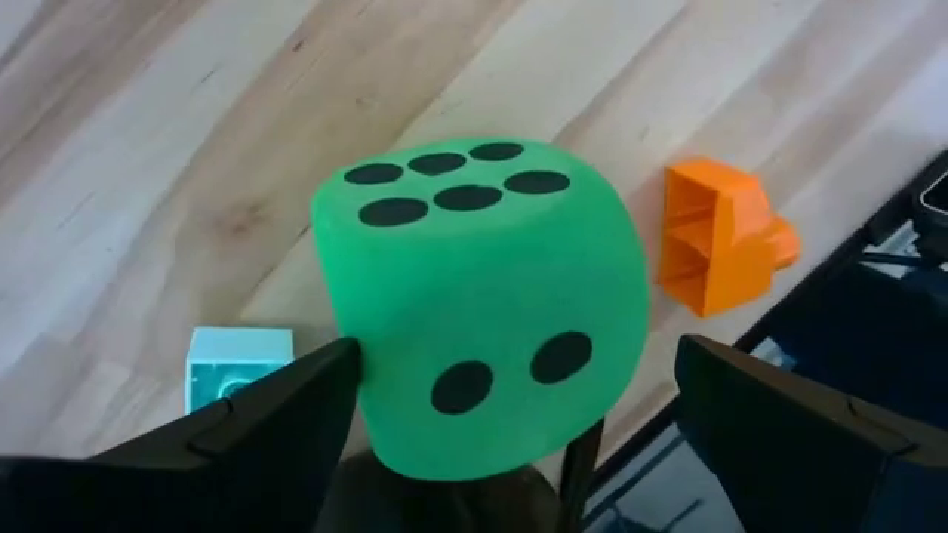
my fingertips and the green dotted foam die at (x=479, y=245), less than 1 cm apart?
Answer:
no
